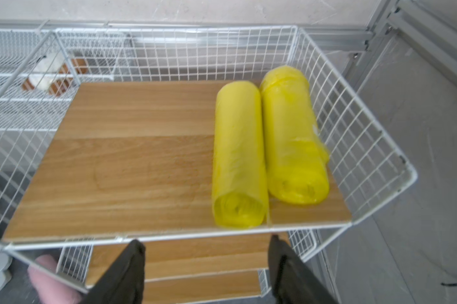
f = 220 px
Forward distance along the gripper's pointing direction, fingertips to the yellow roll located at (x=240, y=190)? 5.4cm
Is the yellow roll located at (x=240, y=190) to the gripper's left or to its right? right
